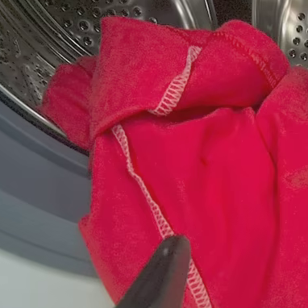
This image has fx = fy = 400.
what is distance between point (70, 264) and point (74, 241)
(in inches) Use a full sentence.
The distance separating point (70, 264) and point (74, 241) is roughly 0.6 in.
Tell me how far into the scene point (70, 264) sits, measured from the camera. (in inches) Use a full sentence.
The range from the camera to point (70, 264) is 8.0 in.
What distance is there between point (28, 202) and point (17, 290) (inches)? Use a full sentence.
A straight line from point (28, 202) to point (17, 290) would be 1.8 in long.
